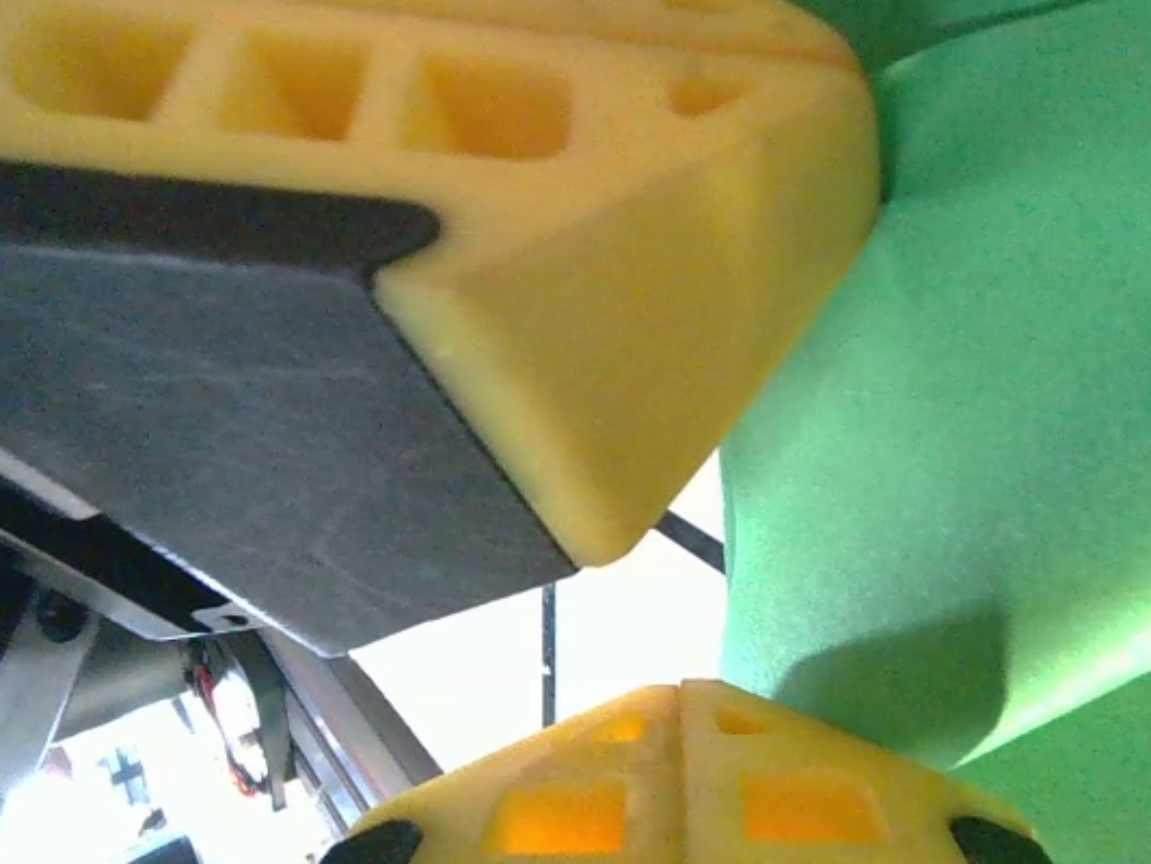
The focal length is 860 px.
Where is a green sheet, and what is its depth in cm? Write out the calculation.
Pixel: (1046, 454)
Opposite edges: (1037, 18), (1037, 724)
Span in pixels = 724 - 18 = 706 px
Actual span ≈ 5.6 cm
Distance from the camera = focal length × actual span / span in pixels = 860 × 5.6 / 706 = 6.8 cm
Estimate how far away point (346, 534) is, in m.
0.063
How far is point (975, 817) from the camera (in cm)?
6.2
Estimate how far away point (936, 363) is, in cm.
7.3
